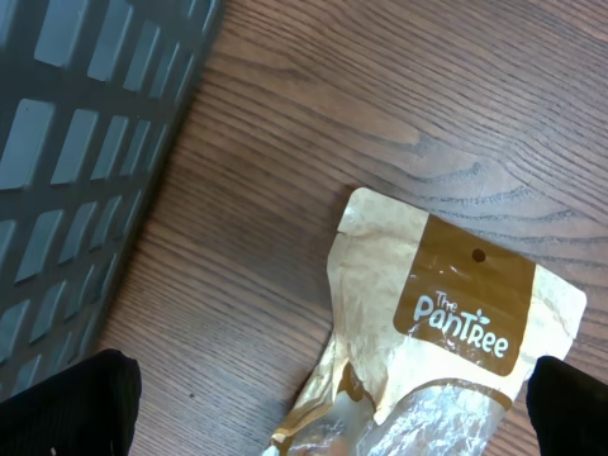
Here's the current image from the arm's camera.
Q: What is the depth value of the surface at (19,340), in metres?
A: 0.161
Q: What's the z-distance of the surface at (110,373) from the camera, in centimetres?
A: 9.0
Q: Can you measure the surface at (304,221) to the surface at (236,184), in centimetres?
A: 4.8
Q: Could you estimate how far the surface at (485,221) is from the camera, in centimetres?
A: 23.9
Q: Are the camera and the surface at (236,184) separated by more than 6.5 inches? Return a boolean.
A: true
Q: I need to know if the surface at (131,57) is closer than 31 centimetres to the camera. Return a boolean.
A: true
